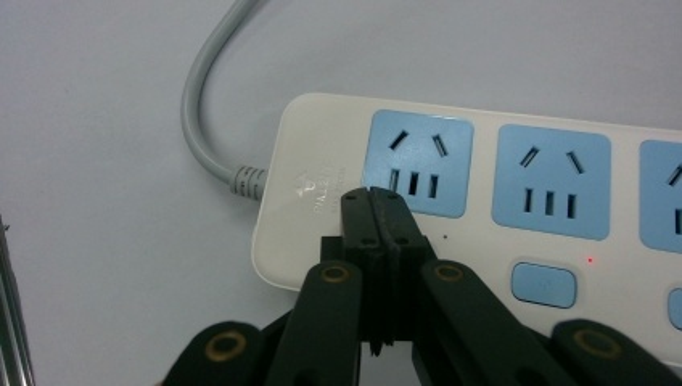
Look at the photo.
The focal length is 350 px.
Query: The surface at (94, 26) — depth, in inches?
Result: About 7 in.
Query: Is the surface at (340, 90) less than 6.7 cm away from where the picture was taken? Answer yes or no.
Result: No.
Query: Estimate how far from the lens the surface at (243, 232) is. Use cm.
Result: About 15 cm.
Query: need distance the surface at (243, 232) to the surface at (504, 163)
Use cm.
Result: About 11 cm.
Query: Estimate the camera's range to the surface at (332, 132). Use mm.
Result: About 124 mm.
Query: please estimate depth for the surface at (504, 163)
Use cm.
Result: About 11 cm.
